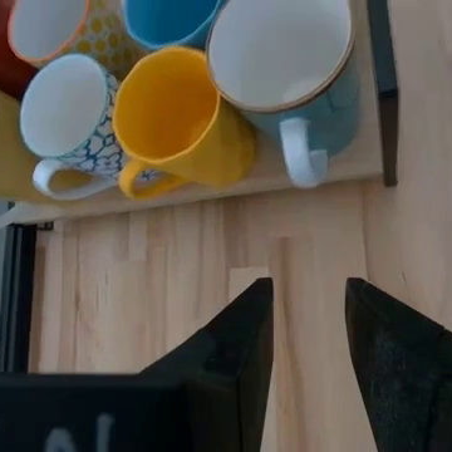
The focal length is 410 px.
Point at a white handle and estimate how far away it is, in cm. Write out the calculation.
Location: (305, 162)
Edge pixels: (296, 118), (313, 186)
Size in the image = sqrt((313 - 296)^2 + (186 - 118)^2) = 70 px
True size ≈ 4.4 cm
Depth = focal length * true size / size in the image = 410 * 4.4 / 70 = 25.8 cm
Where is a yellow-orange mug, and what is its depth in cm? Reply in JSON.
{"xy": [191, 118], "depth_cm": 34.6}
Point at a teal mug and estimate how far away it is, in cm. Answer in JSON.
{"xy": [280, 44], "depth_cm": 24.5}
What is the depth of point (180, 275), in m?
0.421
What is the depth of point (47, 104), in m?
0.314
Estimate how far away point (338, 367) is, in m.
0.360
